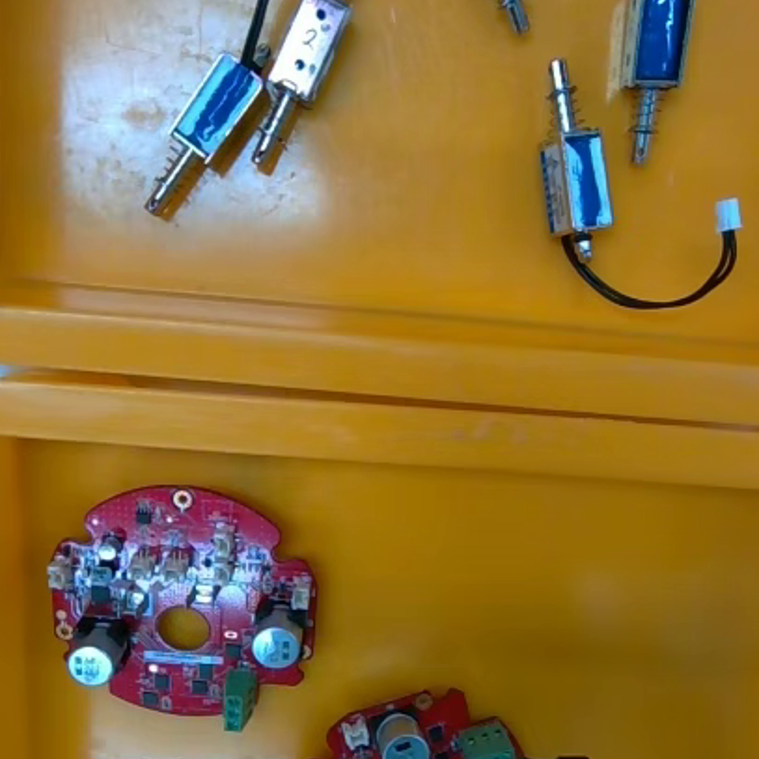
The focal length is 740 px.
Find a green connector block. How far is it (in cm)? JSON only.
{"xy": [482, 746], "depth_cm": 25.9}
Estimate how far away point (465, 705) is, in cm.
26.3
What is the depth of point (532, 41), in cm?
22.7
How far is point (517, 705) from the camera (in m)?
0.268
